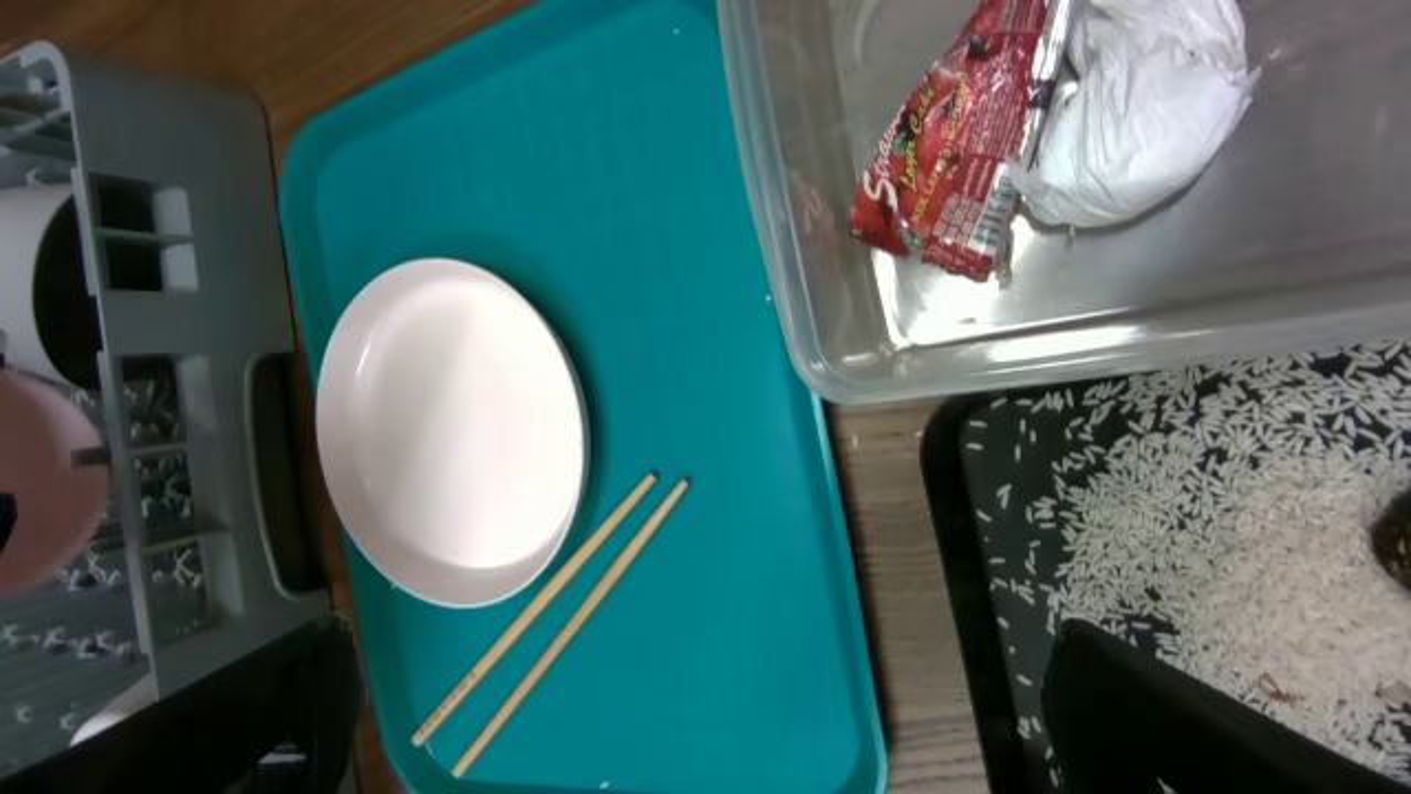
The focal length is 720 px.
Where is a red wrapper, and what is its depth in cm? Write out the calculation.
Pixel: (933, 201)
Edges: (898, 112), (1022, 143)
Apparent size = √((1022 - 898)² + (143 - 112)²) = 128 px
Physical size ≈ 4.6 cm
Distance = focal length · physical size / apparent size = 720 · 4.6 / 128 = 25.9 cm
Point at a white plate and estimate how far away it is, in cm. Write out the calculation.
Pixel: (453, 426)
Edges: (451, 261), (451, 605)
Apparent size = 605 - 261 = 344 px
Physical size ≈ 19.0 cm
Distance = focal length · physical size / apparent size = 720 · 19.0 / 344 = 39.8 cm
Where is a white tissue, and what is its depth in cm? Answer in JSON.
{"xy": [1138, 131], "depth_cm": 22.5}
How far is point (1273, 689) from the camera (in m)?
0.253
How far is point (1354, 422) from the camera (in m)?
0.239
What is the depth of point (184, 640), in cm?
38.2
